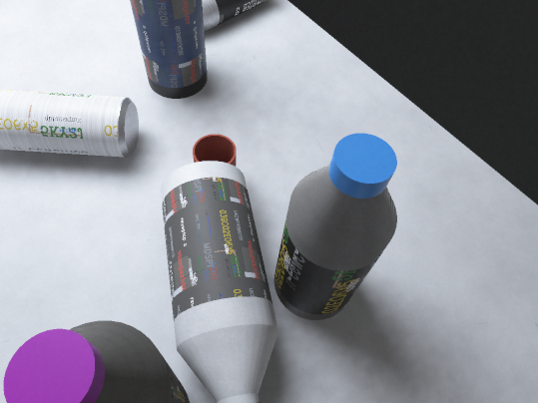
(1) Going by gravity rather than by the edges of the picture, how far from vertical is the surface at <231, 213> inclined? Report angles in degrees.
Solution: 63
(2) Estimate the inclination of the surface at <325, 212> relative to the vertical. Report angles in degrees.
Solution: 29
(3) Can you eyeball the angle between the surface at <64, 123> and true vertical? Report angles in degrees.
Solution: 51
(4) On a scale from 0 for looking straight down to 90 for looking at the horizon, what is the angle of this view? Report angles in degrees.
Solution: 32
